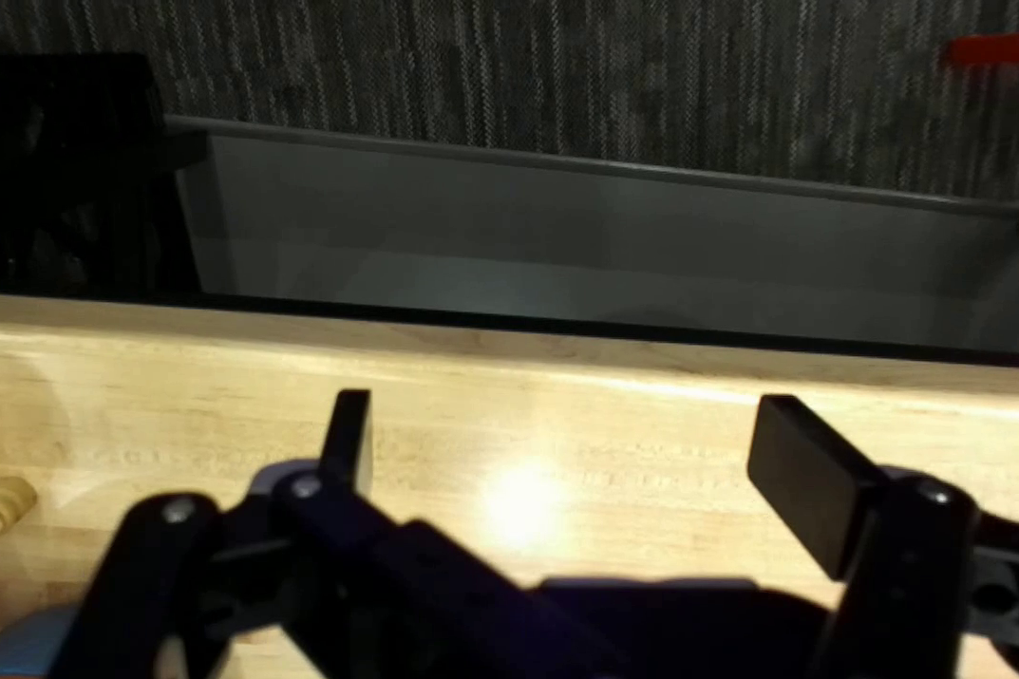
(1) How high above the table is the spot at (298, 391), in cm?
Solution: 0.0 cm
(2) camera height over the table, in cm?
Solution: 23.3 cm
